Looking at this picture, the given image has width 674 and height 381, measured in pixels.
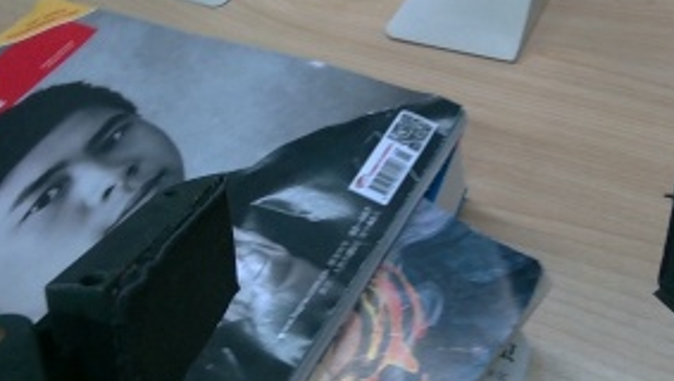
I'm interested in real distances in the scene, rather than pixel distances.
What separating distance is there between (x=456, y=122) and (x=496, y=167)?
61mm

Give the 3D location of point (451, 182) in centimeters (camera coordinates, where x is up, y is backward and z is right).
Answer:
(0.3, -20.2, 4.6)

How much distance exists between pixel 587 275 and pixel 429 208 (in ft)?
0.250

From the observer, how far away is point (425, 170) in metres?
0.176

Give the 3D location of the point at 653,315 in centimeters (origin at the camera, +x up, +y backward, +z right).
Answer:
(-4.7, -18.1, 11.7)

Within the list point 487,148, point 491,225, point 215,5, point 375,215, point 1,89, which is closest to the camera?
point 375,215

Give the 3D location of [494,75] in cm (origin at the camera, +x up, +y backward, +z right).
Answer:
(6.2, -26.7, 8.4)

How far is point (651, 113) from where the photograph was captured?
227 millimetres

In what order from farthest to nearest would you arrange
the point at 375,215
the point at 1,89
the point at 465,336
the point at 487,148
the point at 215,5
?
the point at 215,5 → the point at 1,89 → the point at 487,148 → the point at 375,215 → the point at 465,336

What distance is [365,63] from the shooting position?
0.300 meters

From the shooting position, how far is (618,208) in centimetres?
20.7

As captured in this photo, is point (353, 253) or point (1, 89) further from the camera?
point (1, 89)

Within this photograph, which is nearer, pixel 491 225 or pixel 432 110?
pixel 432 110

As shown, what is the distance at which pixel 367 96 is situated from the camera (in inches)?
7.67

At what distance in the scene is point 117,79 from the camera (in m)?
0.254

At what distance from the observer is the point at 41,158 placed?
0.766 ft

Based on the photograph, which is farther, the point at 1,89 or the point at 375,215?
the point at 1,89

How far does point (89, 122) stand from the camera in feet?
0.785

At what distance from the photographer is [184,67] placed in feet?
0.797

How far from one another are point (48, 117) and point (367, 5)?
0.191 metres

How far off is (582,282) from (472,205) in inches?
2.21

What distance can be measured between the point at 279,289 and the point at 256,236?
0.070 feet

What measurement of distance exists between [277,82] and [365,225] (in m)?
0.081
